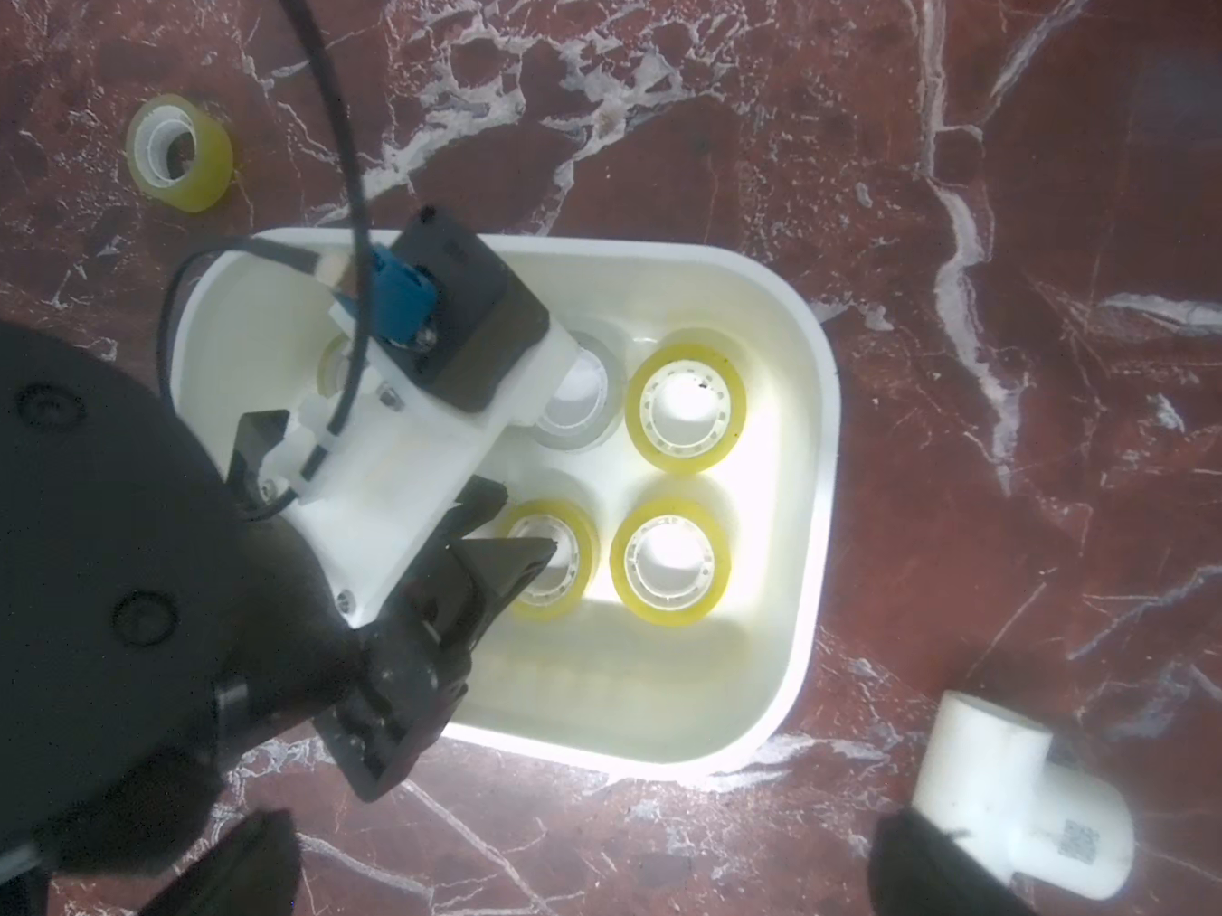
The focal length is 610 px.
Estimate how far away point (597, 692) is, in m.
0.250
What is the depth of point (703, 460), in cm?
24.2
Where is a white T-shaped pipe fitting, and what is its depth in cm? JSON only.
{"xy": [1031, 816], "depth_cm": 20.8}
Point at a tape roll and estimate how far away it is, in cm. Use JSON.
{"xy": [175, 143], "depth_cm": 30.9}
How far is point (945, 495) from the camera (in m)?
0.243
